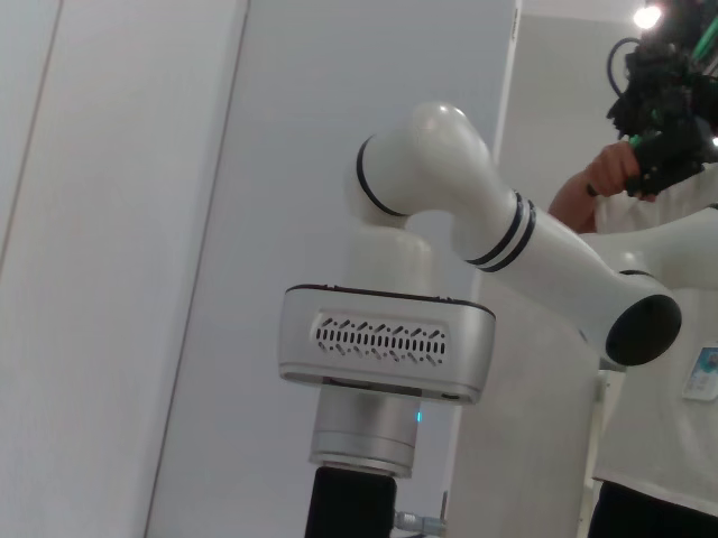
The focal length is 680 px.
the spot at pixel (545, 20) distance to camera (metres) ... 2.12
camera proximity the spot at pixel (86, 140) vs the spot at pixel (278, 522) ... spot at pixel (86, 140)
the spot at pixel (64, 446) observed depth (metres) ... 0.71
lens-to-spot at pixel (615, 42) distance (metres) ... 2.08
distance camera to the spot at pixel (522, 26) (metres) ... 2.13
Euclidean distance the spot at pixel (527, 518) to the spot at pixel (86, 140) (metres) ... 1.59
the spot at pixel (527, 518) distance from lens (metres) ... 1.84
